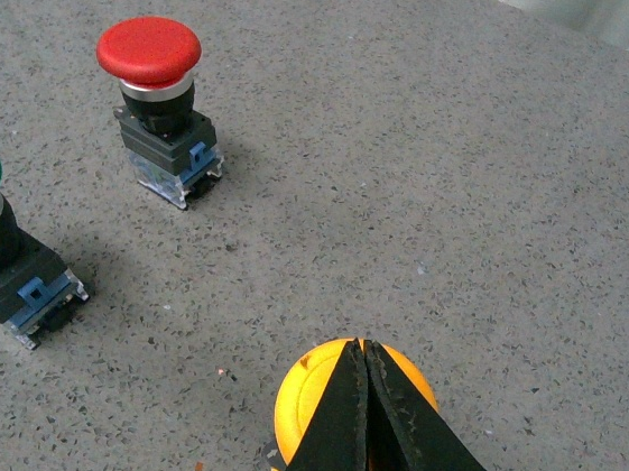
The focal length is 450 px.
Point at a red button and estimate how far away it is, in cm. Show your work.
Position in the image: (148, 52)
Opposite edges: (96, 52), (201, 52)
Apparent size = 201 - 96 = 105 px
Physical size ≈ 3.8 cm
Depth = focal length × physical size / apparent size = 450 × 3.8 / 105 = 16.3 cm
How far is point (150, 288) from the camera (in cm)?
19.9
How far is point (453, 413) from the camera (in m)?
0.179
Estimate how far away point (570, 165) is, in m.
0.270
